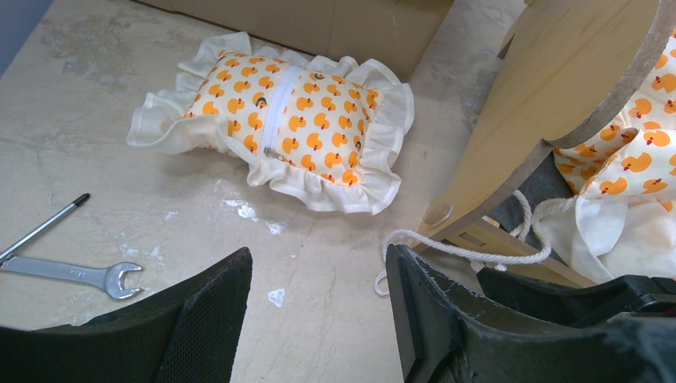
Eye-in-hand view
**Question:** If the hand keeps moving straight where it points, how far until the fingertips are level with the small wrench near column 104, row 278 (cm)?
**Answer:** 7 cm

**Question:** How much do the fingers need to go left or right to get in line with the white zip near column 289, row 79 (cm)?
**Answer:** left: 5 cm

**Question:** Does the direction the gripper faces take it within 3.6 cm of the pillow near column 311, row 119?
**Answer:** no

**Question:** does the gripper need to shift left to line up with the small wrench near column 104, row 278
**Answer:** yes

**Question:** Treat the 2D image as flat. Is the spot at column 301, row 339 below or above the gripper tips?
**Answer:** below

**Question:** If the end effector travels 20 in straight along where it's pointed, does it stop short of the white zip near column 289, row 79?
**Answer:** no

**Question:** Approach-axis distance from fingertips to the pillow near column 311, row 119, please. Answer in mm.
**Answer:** 194 mm

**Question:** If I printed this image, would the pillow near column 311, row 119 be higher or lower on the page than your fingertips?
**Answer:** higher

